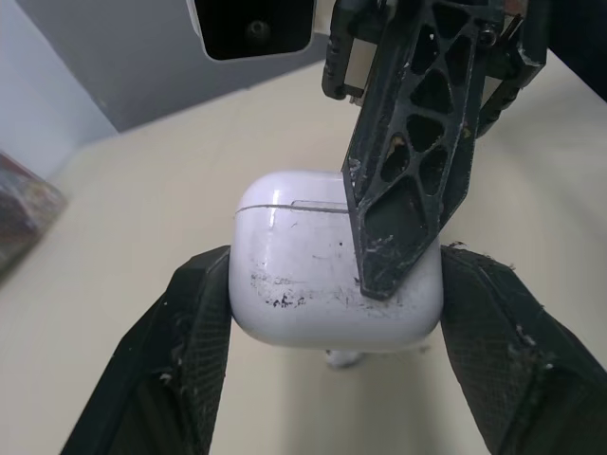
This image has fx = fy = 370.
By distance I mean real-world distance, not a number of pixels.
Length of the straight line joining point (x=198, y=408) and point (x=177, y=295)? No need to be exact. Answer: 21 mm.
Which is farther away in this picture, point (x=248, y=54) or point (x=445, y=260)? Answer: Point (x=248, y=54).
So how far away from us is point (x=369, y=60) in this picture? No need to be exact. Answer: 113 mm.
Depth estimate for point (x=177, y=295), please. No need to be exact. Answer: 72 mm.
Camera-to-point (x=299, y=309) range? No need to be exact. Answer: 80 mm.
Need depth of point (x=198, y=408) from the camera. No need to be exact. Answer: 66 mm.
Where along the depth axis is point (x=428, y=89), counting from the camera? No need to be exact. Answer: 84 mm.
